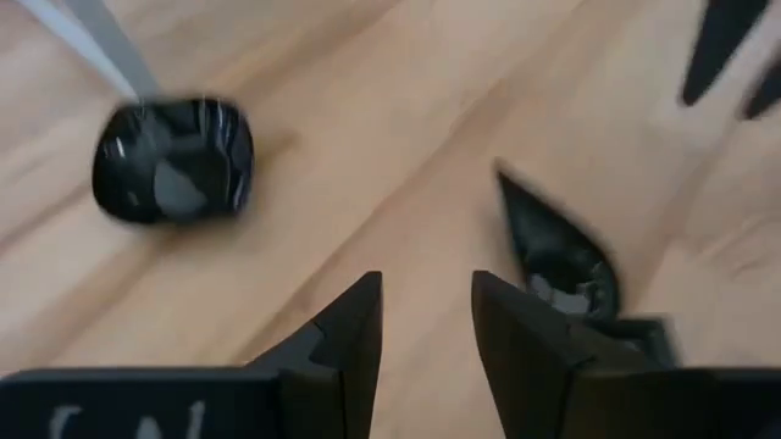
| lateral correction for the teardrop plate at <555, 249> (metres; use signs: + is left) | -0.08 |
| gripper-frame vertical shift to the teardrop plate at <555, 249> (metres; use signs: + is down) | 0.03 |
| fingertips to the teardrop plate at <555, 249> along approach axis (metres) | 0.10 |
